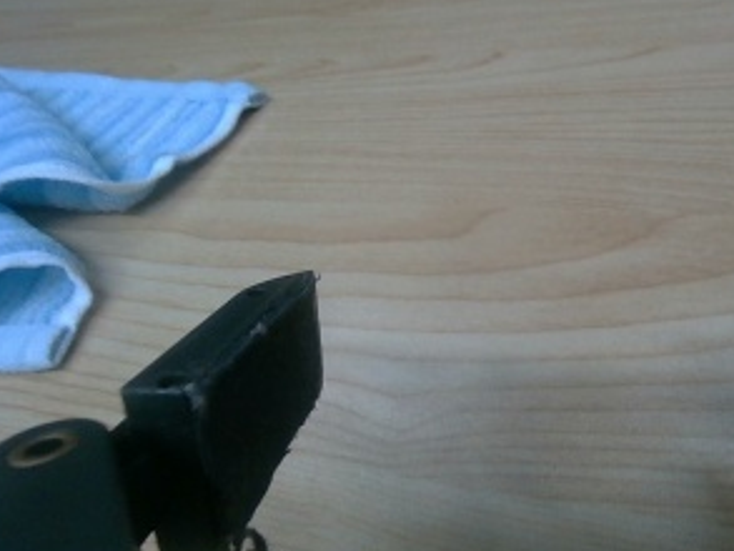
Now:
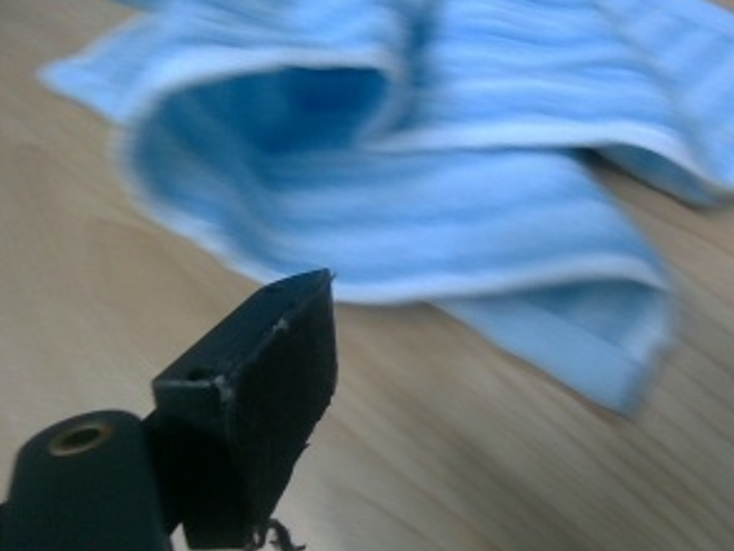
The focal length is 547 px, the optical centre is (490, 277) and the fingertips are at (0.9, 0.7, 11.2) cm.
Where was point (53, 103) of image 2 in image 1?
out of view
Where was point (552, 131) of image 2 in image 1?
out of view
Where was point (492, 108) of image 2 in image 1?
out of view
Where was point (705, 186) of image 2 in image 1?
[107, 190]
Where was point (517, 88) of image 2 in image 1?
out of view
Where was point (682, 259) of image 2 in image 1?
[127, 249]
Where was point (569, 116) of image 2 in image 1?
out of view
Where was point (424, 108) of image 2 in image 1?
out of view
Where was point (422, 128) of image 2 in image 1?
out of view
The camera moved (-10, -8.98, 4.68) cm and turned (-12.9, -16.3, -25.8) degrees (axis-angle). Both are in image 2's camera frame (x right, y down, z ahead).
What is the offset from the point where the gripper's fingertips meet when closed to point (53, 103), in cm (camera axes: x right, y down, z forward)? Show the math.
In image 1: out of view, so can't triangulate
Depth ≈ 21.5 cm
Right of the camera ≈ -17.4 cm
Down from the camera ≈ -6.9 cm
From the fingertips = (right, down, depth) − fingertips = (-17.4, -6.9, 21.5) − (0.9, 0.7, 11.2) = (-18.3, -7.6, 10.3) cm
If I closed now, would that point be between the fingertips? no
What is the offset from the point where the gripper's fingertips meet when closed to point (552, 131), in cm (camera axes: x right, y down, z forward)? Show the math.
In image 1: out of view, so can't triangulate
Depth ≈ 16.4 cm
Right of the camera = (x − centre x) × depth ÷ focal length = (552 − 490) × 16.4 ÷ 547 = 1.9 cm
Down from the camera = (y − centre y) × depth ÷ focal length = (131 − 277) × 16.4 ÷ 547 = -4.4 cm
From the fingertips = (right, down, depth) − fingertips = (1.9, -4.4, 16.4) − (0.9, 0.7, 11.2) = (1.0, -5.1, 5.2) cm
If I closed now, would that point be between the fingertips? no
